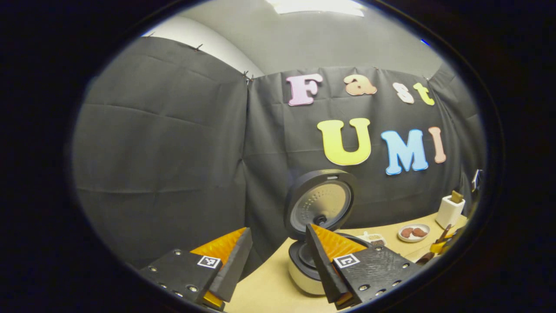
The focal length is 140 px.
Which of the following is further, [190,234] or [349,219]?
[349,219]

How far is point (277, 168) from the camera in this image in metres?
0.887

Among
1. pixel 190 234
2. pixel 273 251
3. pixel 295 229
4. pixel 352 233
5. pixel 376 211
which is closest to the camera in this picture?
pixel 295 229

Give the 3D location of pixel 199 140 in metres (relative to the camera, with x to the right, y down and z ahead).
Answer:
(-0.441, -0.110, 0.681)

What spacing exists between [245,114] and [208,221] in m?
0.921

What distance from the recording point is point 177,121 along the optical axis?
55.9 cm

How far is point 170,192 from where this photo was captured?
488mm

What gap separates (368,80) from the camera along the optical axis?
0.763 metres

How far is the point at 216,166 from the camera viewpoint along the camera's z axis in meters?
0.757

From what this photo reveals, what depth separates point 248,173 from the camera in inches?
36.71

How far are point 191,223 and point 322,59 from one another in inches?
128.01

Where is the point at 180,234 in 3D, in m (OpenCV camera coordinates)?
(-0.480, 0.432, 0.455)

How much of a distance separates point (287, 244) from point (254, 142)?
0.764m

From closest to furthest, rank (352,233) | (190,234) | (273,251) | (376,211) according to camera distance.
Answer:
(190,234) → (352,233) → (376,211) → (273,251)

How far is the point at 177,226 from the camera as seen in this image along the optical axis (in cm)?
46.0

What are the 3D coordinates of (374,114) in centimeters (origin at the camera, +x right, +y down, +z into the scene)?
(65.7, -33.3, 73.7)

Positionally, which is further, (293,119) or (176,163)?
(293,119)

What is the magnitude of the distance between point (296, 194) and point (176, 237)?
0.646 meters

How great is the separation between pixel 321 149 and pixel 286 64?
8.689 ft

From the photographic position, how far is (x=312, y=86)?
3.016ft

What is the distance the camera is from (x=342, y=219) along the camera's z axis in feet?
1.252

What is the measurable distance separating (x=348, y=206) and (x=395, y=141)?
68.2cm
